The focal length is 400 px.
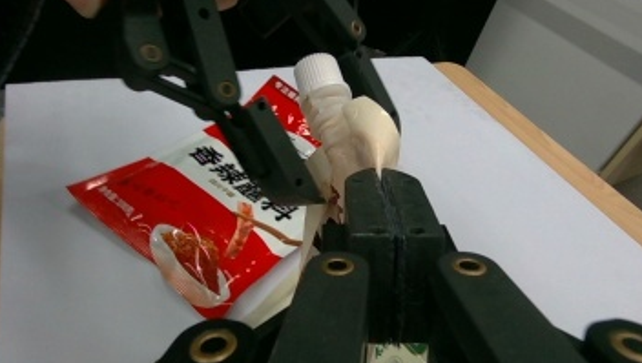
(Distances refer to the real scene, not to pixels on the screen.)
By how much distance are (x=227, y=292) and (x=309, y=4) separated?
0.601 feet

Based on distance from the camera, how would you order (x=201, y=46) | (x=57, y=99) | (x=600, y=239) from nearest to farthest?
(x=201, y=46) < (x=600, y=239) < (x=57, y=99)

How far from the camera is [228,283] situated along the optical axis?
0.262 metres

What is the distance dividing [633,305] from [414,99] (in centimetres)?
30.6

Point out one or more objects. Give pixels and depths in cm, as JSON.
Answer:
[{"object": "red sachet", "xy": [196, 219], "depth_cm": 28.8}]

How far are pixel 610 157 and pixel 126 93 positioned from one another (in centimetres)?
146.2

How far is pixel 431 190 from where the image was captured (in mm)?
374

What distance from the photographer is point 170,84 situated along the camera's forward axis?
12.4cm

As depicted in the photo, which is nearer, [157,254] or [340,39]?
[340,39]

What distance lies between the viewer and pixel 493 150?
0.436m

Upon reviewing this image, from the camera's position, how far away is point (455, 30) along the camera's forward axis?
1506mm

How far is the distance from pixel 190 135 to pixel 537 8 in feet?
4.694

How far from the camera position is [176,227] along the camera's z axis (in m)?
0.283

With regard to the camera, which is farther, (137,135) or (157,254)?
(137,135)

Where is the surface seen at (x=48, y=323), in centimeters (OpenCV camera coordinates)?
(-16.1, 8.4, 24.3)

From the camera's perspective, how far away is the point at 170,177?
317mm

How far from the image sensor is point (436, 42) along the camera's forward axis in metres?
1.526

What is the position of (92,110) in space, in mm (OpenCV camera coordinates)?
(-216, -67, 384)
